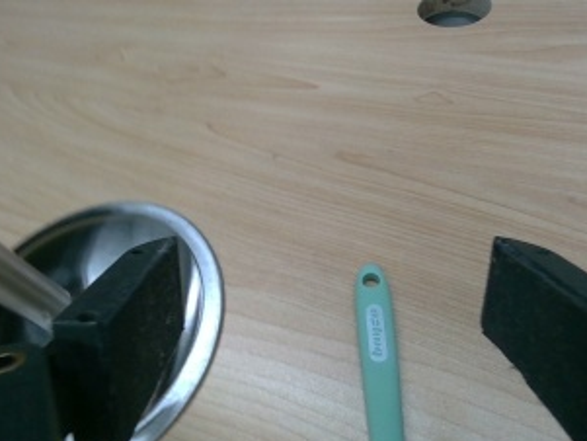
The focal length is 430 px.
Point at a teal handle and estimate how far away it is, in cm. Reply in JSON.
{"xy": [375, 305], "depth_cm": 17.8}
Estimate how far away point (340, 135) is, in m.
0.25
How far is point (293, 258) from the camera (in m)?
0.21
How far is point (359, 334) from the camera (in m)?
0.17
